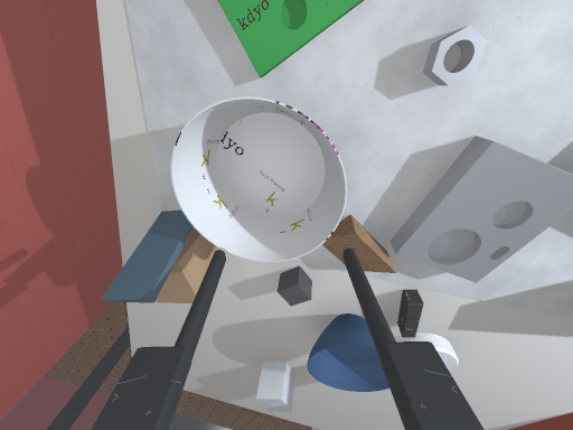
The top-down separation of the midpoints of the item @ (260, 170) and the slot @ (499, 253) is 21.8 cm.
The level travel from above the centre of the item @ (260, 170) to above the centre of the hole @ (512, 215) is 20.2 cm.
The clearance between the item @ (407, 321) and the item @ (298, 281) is 10.9 cm.
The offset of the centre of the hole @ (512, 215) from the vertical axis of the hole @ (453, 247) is 4.7 cm.
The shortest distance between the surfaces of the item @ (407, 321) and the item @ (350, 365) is 2.2 cm.
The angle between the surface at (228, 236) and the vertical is 10 degrees.
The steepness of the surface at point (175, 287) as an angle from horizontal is 0 degrees.
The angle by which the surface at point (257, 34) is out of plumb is 90 degrees.
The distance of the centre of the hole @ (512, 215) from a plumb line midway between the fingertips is 17.6 cm.
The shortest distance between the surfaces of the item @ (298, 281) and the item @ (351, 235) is 4.2 cm.
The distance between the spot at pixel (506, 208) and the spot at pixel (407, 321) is 16.0 cm.
